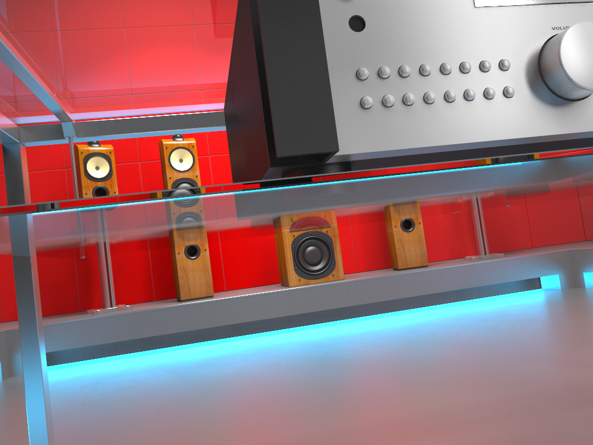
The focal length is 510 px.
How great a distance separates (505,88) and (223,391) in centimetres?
166

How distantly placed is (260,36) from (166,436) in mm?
1309

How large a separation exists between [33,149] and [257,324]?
6.53 feet

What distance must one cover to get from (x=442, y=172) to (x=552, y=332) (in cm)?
205

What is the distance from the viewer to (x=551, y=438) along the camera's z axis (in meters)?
1.05

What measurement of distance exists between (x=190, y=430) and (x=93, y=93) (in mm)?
1042

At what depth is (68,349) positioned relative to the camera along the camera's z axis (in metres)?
2.95

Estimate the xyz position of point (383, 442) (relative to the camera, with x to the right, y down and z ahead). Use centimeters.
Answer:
(19, 49, 114)

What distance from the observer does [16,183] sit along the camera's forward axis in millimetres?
734

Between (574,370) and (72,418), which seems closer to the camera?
(574,370)

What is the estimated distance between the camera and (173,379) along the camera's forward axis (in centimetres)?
212

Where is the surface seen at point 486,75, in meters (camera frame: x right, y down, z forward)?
(0.13, -0.10, 0.34)

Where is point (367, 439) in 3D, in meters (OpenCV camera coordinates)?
(0.16, 0.50, 1.18)

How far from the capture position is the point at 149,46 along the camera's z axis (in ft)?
1.84

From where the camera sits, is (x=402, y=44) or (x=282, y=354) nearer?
(x=402, y=44)

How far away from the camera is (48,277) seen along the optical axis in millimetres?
3512

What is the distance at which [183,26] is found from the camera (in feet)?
1.73

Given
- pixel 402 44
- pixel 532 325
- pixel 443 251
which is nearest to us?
pixel 402 44

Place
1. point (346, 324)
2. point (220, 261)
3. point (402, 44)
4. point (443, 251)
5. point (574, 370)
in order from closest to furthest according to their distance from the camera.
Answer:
point (402, 44)
point (574, 370)
point (346, 324)
point (220, 261)
point (443, 251)

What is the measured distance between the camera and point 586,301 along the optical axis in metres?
2.72

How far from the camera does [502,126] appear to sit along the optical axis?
342mm

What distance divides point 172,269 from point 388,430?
2689 mm

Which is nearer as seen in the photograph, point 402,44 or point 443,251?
point 402,44
